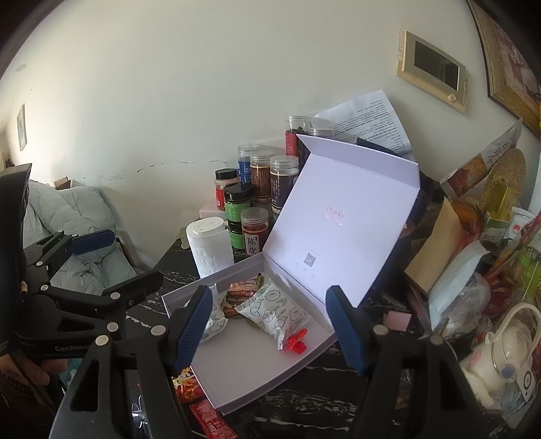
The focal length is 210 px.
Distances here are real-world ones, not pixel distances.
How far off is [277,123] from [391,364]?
1.738 feet

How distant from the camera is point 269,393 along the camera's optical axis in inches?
9.42

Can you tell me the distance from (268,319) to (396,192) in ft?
0.90

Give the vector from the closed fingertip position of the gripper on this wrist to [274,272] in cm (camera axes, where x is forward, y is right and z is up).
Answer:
(28.2, 1.2, -4.0)

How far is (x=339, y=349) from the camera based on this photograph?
0.29 metres

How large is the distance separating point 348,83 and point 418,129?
0.714ft

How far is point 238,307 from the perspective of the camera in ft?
1.04

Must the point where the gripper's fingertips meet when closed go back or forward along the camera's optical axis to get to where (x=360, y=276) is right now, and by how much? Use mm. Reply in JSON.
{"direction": "forward", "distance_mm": 148}

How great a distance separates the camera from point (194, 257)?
39.9 centimetres

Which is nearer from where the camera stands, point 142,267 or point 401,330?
point 401,330

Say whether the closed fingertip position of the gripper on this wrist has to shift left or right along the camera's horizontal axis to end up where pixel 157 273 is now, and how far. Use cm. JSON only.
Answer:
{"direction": "left", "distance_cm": 8.7}

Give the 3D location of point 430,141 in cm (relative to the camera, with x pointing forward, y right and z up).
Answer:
(38.7, 43.2, 24.6)

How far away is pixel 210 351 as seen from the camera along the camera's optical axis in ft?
0.97

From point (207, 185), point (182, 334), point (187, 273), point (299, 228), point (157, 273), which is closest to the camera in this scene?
point (182, 334)

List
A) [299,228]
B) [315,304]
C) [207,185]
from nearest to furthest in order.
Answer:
[315,304], [299,228], [207,185]

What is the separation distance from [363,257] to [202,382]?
291 mm

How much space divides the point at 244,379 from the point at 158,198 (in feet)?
2.11

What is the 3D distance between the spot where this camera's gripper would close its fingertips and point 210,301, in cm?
3.9

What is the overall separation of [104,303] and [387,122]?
1.833 feet

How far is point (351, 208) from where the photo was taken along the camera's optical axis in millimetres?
307

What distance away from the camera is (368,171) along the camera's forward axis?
295 mm

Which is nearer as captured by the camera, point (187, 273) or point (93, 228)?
point (187, 273)

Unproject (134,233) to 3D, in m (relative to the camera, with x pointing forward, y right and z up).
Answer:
(0.792, -0.599, 0.001)

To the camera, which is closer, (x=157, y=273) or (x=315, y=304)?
(x=157, y=273)

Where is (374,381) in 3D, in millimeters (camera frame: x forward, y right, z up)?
(48, 34, -48)

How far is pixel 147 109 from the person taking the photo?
49.5 cm

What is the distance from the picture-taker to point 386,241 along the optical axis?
0.26 m
